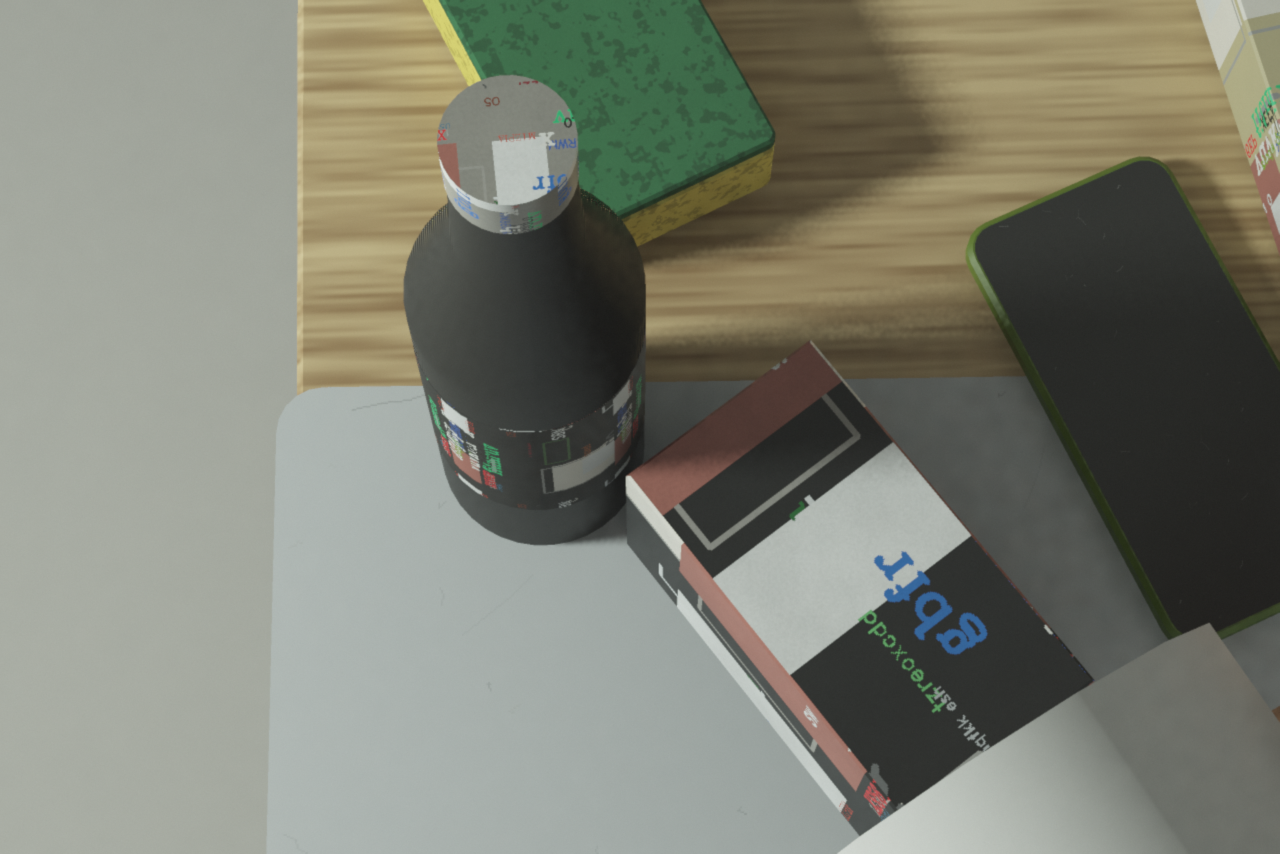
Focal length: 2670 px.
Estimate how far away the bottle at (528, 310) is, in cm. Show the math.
Physical size: about 5.9 cm
Opposite edges: (405, 310), (645, 310)
Size in the image = 645 - 405 = 240 px
Depth = focal length * physical size / size in the image = 2670 * 5.9 / 240 = 65.6 cm
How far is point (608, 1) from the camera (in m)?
0.794
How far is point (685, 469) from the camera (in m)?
0.711
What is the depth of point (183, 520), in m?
1.684
